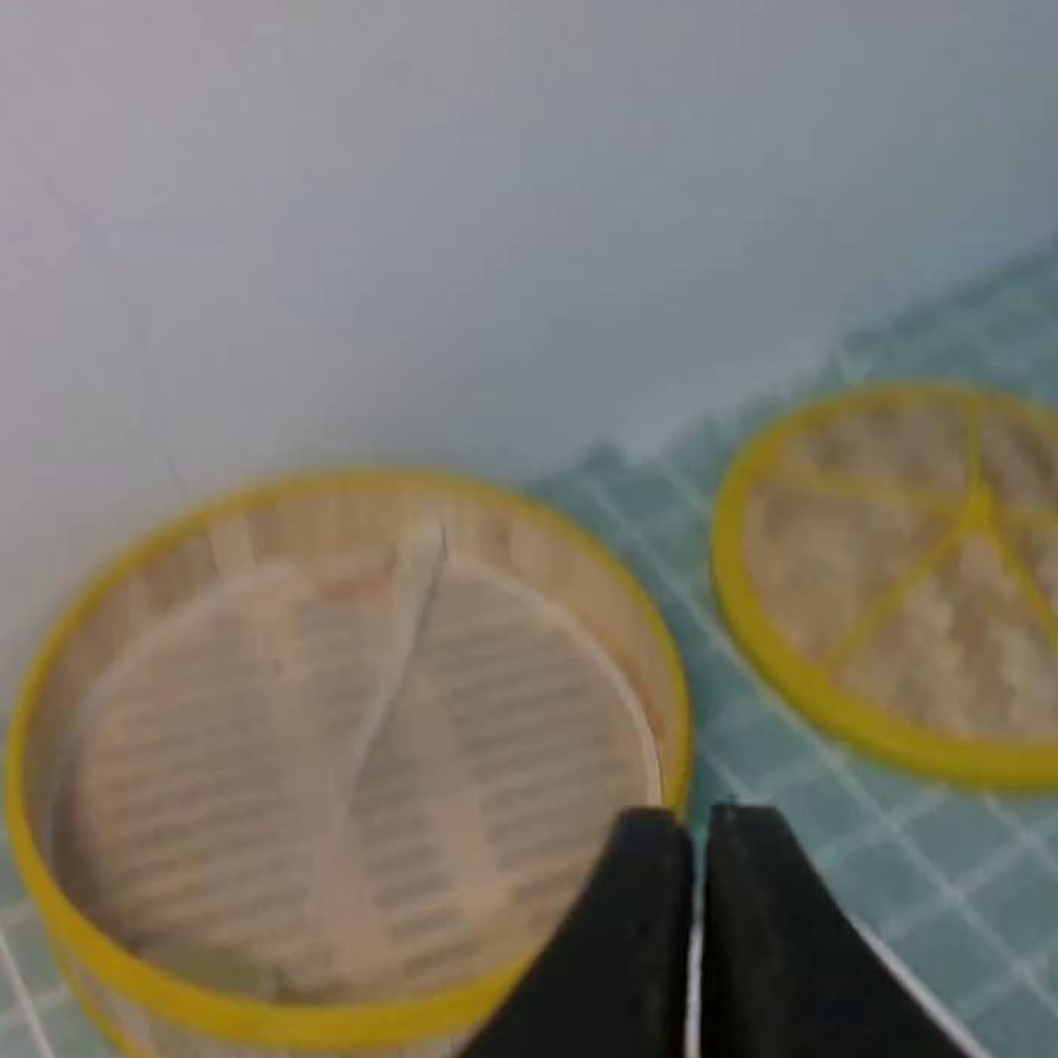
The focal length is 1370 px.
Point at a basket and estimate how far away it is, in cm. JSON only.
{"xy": [343, 729], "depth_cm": 57.5}
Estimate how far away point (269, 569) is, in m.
0.618
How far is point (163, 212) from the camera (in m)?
0.491
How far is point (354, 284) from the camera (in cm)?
56.4
